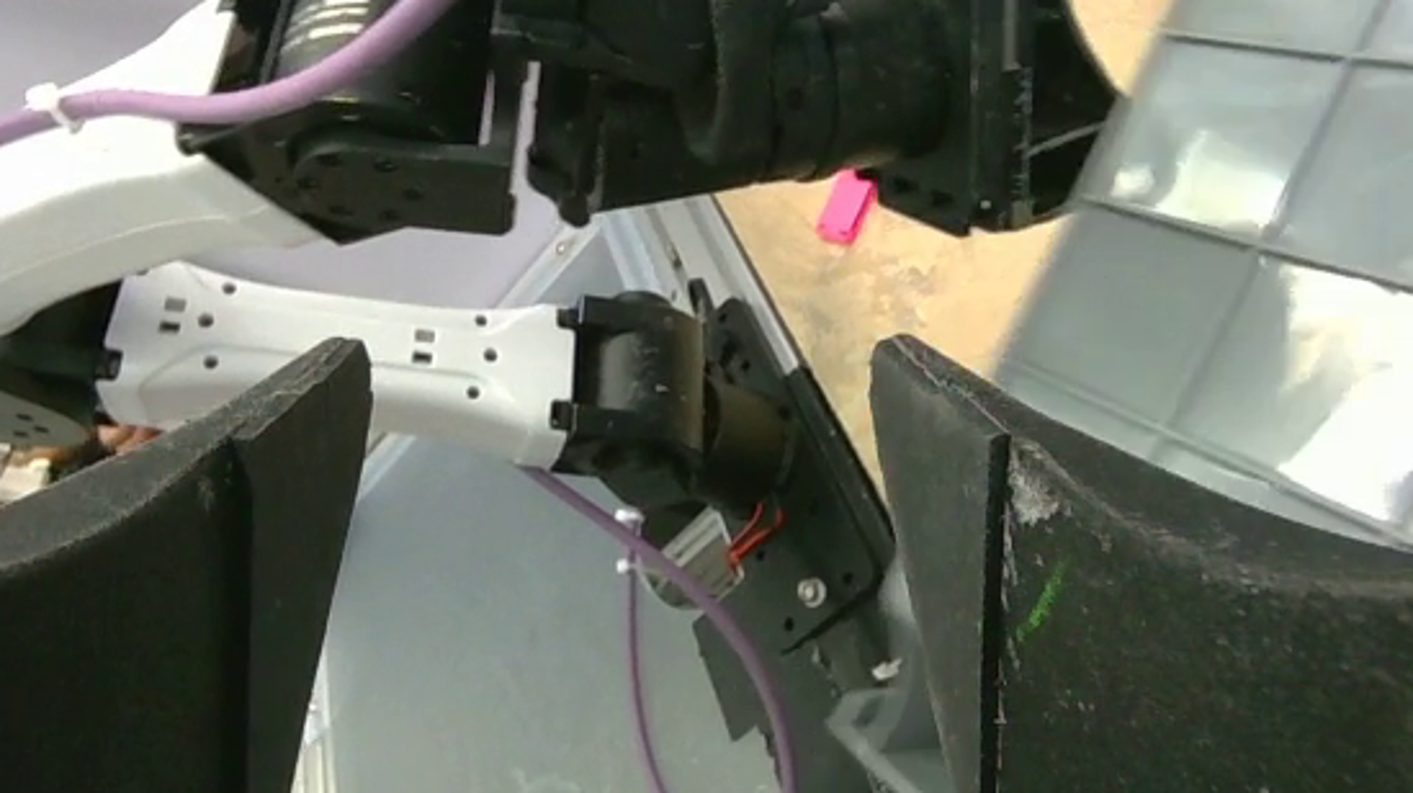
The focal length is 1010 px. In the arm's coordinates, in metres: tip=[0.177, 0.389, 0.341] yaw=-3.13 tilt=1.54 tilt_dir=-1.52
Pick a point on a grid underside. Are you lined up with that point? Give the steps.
Grid underside: pixel (1306, 132)
Going straight down, the gripper lands at: (1370, 684)
Offset right in the image ≈ 0.072 m, after correcting for the viewing angle (in raw pixels, the point is left of the landing spot)
Offset up in the image ≈ 0.091 m
Image right, in the arm's axes = (cos(yaw), sin(yaw)) = (cos(-3.13), sin(-3.13)) = (-1.000, -0.012)
Image up, in the arm's axes = (-sin(yaw), cos(yaw)) = (0.012, -1.000)
Move = offset right × image right + offset up × image up = 0.072 × (-1.000, -0.012) + 0.091 × (0.012, -1.000) = (-0.071, -0.092) m
Goal = tip + move = (0.177, 0.389) + (-0.071, -0.092) = (0.106, 0.297) m
Distance to move = √((-0.071)² + (-0.092)²) = 0.116 m
Lined up (within 0.02 m)? 0.116 ≥ 0.02, so no
